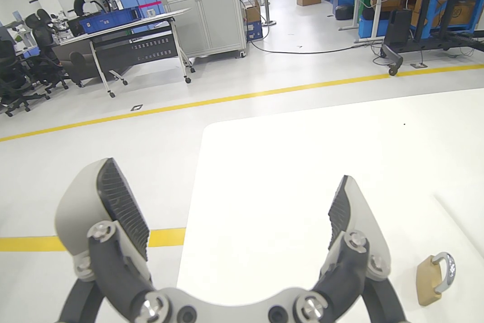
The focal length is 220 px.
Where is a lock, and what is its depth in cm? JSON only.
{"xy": [430, 286], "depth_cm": 20.6}
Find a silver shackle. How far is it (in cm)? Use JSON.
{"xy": [449, 267], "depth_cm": 18.8}
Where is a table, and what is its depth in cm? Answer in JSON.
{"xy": [273, 164], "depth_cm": 39.3}
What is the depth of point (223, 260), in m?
0.29
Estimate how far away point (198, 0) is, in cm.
230.6
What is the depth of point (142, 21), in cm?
209.0
